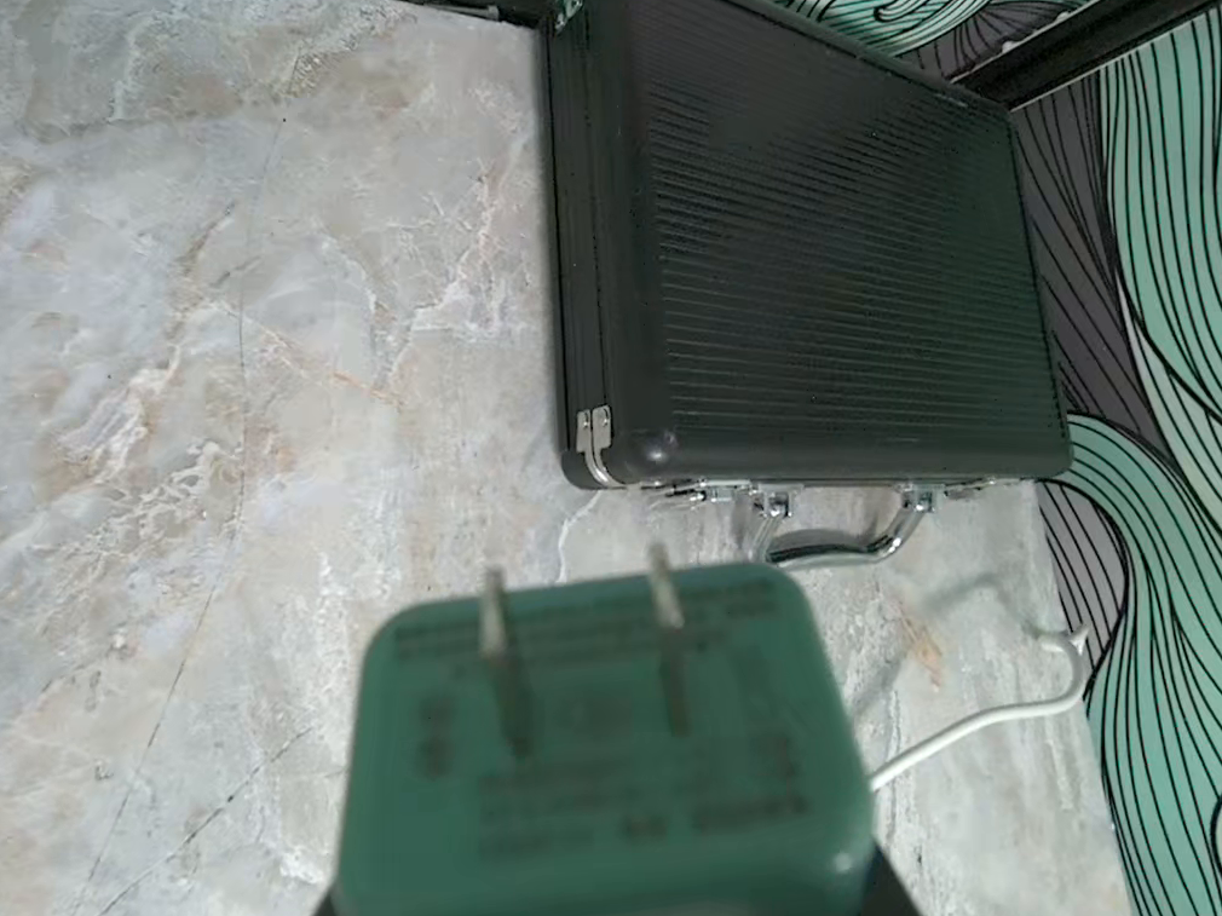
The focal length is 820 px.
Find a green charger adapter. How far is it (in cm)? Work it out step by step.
Location: (611, 806)
Opposite edges: (341, 843), (865, 778)
Size in pixels = √((865 − 341)² + (843 − 778)²) = 528 px
Real size ≈ 4.1 cm
Depth = focal length × real size / size in pixels = 820 × 4.1 / 528 = 6.4 cm
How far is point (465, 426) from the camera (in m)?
0.314
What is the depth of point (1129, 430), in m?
0.546
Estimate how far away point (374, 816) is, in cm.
6.3
